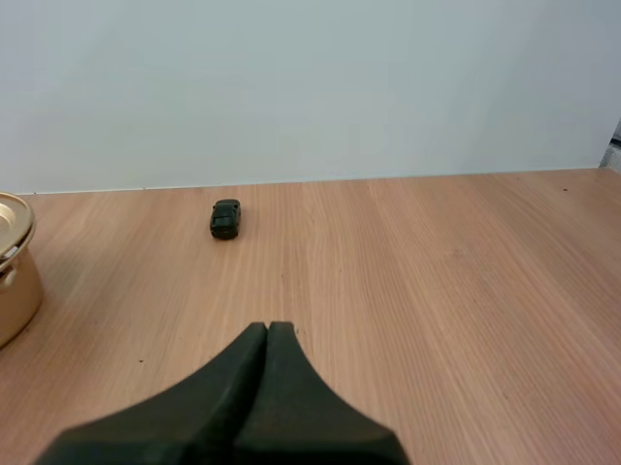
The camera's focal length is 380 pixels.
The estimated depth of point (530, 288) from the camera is 318 mm.
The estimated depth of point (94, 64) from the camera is 393 mm.
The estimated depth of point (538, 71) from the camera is 428 mm.
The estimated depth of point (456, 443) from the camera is 213 mm.
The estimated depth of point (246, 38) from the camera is 389 mm.
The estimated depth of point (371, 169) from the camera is 485 mm.
